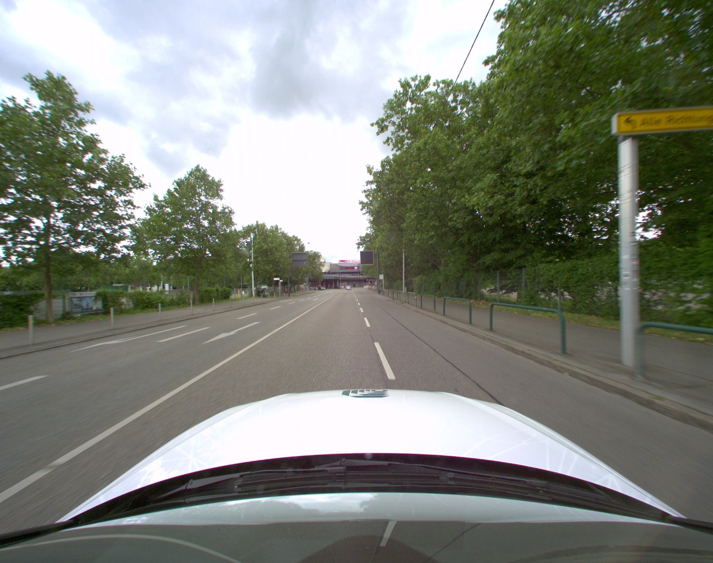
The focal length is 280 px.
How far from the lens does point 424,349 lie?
663 centimetres

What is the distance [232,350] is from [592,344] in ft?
27.9

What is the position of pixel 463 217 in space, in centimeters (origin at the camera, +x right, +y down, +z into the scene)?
(591, -347, 1529)

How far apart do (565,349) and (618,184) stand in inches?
129

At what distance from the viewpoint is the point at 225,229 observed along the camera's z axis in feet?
80.9

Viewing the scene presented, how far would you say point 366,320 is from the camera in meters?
12.2

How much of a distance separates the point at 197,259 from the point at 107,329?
52.5 ft

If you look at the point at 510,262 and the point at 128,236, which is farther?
the point at 510,262

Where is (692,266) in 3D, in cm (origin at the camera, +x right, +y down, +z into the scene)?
(848, -38, 690)

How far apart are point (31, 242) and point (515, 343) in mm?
20918

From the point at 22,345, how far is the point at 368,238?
56.0m

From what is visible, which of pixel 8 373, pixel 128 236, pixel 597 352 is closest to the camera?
pixel 597 352

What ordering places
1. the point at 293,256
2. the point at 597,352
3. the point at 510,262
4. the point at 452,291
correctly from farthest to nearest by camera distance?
1. the point at 293,256
2. the point at 452,291
3. the point at 510,262
4. the point at 597,352

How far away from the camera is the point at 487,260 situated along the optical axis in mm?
15402

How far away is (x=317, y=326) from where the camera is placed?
1085 centimetres

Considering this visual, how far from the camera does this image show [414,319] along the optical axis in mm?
12644

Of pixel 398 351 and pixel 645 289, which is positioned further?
pixel 645 289

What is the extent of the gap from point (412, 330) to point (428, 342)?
198 cm

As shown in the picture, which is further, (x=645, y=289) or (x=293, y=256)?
(x=293, y=256)

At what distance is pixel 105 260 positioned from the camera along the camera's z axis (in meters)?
13.4

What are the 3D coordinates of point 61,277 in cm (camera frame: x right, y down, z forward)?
(-1297, -20, 1256)

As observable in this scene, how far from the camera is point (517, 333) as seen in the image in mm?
7953

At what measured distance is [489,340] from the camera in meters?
7.48
